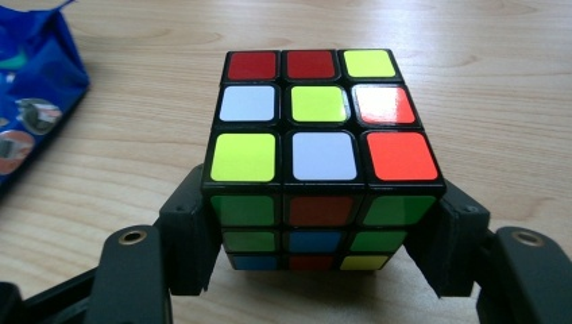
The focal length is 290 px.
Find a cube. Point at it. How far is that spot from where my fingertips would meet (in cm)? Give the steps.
Where the fingertips would meet: pixel (308, 184), depth ≈ 11.2 cm
Cube: pixel (317, 110), depth ≈ 7.1 cm
Ahead = object depth - fingertip depth = 7.1 - 11.2 = -4.1 cm
Right of the fingertips ≈ -0.1 cm
Down from the fingertips ≈ -2.1 cm
Total distance = √(ahead² + right² + down²) = √((-4.1)² + (-0.1)² + (-2.1)²) = 4.6 cm
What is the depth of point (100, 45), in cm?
21.0
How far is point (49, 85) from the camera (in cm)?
14.9
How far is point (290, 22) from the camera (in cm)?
21.1
